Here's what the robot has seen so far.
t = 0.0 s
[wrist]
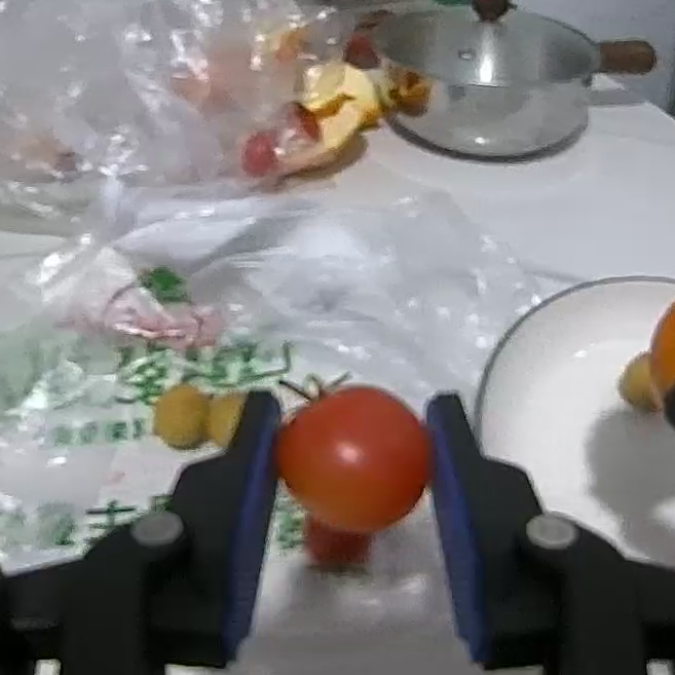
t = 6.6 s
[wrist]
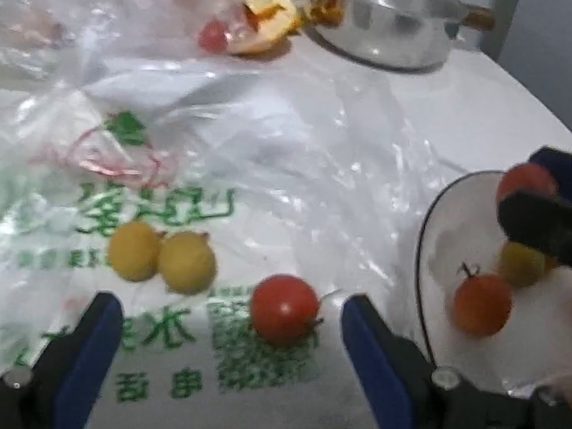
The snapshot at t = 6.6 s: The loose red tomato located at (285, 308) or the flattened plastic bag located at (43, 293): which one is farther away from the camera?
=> The flattened plastic bag, by depth.
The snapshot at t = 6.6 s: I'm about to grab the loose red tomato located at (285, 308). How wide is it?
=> 3 centimetres wide.
